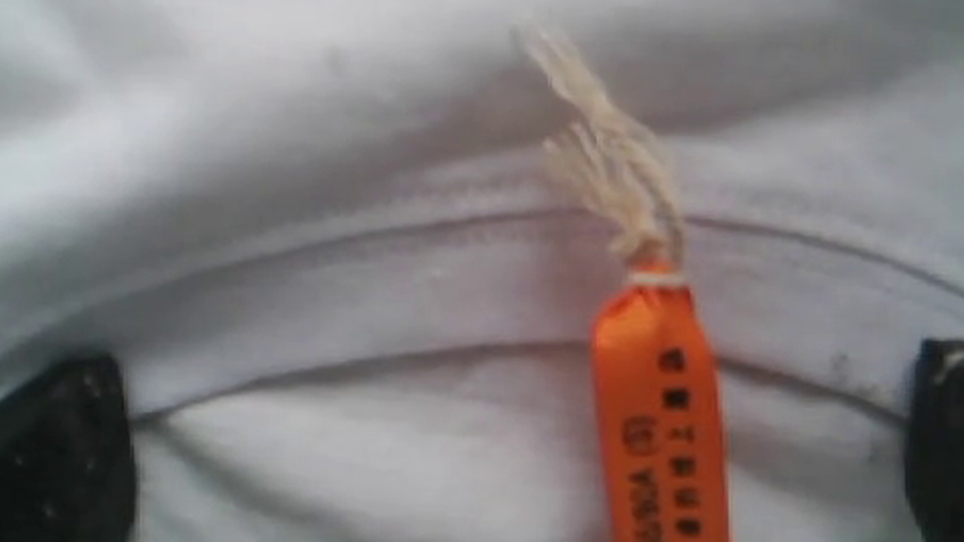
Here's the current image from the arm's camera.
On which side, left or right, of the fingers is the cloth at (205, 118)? left
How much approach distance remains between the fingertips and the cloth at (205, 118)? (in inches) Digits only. 0.3
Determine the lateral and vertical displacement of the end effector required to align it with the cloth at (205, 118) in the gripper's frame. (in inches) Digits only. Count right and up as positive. [-1.4, 1.4]
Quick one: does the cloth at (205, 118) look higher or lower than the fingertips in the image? higher
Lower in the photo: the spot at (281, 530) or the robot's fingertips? the spot at (281, 530)
